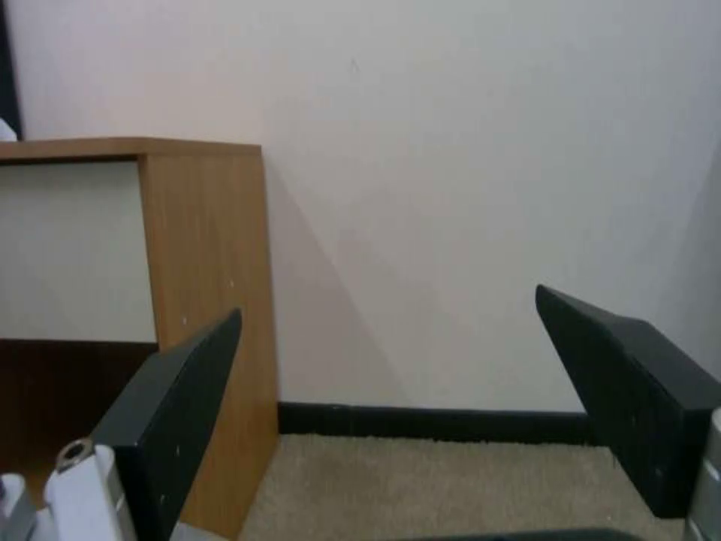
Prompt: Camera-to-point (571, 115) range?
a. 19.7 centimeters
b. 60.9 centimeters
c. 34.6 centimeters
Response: b

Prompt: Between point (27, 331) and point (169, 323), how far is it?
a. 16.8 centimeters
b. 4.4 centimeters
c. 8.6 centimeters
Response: a

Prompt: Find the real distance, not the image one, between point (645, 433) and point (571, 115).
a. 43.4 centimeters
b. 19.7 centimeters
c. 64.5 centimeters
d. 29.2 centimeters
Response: c

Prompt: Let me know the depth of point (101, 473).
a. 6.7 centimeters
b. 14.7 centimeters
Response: a

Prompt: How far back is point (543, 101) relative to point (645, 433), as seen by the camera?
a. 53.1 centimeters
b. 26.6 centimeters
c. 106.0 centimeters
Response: a

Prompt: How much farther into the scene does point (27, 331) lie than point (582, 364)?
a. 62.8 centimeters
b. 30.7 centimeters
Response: b

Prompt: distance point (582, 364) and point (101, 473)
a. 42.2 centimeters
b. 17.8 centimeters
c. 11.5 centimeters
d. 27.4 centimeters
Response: c

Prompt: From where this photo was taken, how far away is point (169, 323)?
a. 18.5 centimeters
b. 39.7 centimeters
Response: b

